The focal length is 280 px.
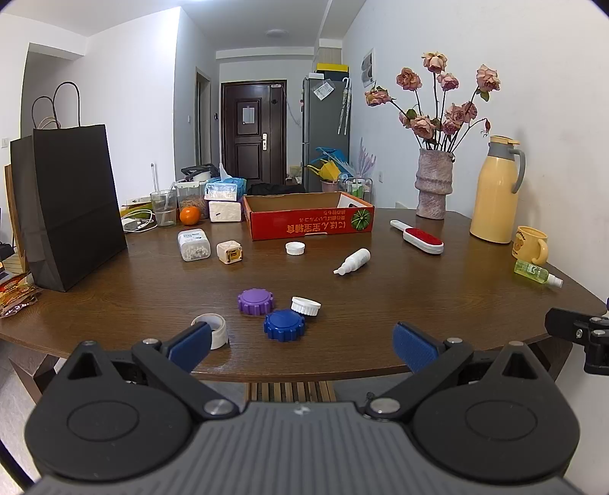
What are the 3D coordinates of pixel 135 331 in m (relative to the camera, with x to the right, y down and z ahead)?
(-0.239, 0.109, 0.346)

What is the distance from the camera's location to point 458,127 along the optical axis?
0.71 m

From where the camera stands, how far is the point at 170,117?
256.9cm

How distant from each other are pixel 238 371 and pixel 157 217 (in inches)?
25.98

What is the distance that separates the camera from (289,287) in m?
0.48

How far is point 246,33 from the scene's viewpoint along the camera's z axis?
3226 mm

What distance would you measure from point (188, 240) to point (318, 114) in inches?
120.58

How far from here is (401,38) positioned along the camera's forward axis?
4.802 feet

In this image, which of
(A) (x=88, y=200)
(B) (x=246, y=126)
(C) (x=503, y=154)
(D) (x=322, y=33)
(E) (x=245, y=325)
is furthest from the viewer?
(B) (x=246, y=126)

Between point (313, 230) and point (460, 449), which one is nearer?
point (460, 449)

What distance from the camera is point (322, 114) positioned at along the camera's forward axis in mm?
3125

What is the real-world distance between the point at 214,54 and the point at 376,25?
3.17 metres

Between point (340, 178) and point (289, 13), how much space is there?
2.33m

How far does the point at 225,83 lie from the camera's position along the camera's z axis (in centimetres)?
429.1

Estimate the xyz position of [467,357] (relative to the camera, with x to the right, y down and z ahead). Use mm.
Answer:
(55, 35, 79)

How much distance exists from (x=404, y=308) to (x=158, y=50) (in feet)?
11.29

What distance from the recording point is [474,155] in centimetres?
100.4

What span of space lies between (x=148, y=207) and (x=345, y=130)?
2893mm

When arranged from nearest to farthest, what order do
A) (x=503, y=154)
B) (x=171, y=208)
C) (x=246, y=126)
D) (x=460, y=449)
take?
(x=460, y=449) → (x=503, y=154) → (x=171, y=208) → (x=246, y=126)

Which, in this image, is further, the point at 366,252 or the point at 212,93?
the point at 212,93

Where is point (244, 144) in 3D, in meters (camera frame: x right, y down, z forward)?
(-1.047, -1.961, 4.779)

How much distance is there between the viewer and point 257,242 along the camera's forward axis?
2.219 ft

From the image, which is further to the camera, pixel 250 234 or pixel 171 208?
pixel 171 208
